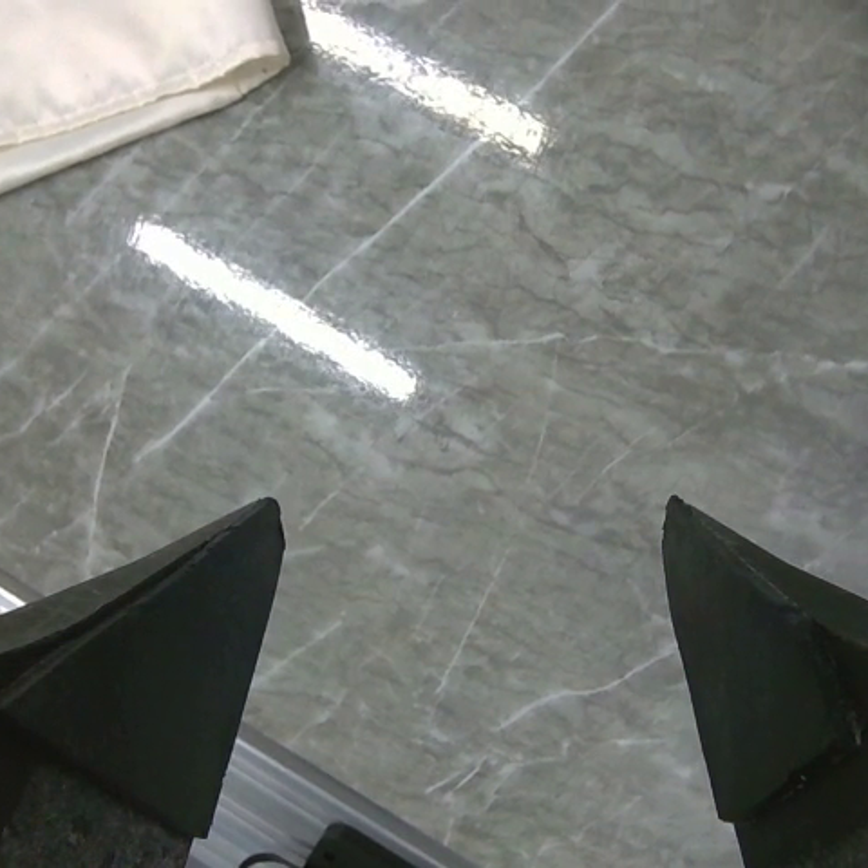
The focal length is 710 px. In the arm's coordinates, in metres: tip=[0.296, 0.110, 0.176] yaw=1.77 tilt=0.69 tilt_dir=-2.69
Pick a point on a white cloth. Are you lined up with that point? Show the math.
White cloth: at (18, 89)
Where the gripper would land, going straight down: (564, 394)
Offset right in the image ≈ -0.256 m
Offset up in the image ≈ 0.135 m
Image right, in the arm's axes = (cos(yaw), sin(yaw)) = (cos(1.77), sin(1.77)) = (-0.198, 0.980)
Image up, in the arm's axes = (-sin(yaw), cos(yaw)) = (-0.980, -0.198)
Move = offset right × image right + offset up × image up = -0.256 × (-0.198, 0.980) + 0.135 × (-0.980, -0.198) = (-0.082, -0.278) m
New position = tip + move = (0.296, 0.110) + (-0.082, -0.278) = (0.214, -0.168) m
Distance to move = √((-0.082)² + (-0.278)²) = 0.290 m
Lined up (within 0.02 m)? 0.290 ≥ 0.02, so no
